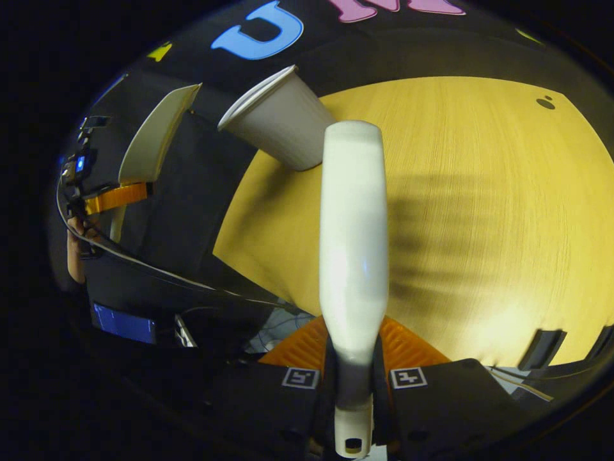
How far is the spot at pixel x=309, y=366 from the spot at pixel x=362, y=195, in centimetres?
9 centimetres.

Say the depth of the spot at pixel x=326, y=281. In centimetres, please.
9 centimetres.

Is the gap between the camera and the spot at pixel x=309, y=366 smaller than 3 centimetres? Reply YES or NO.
NO.

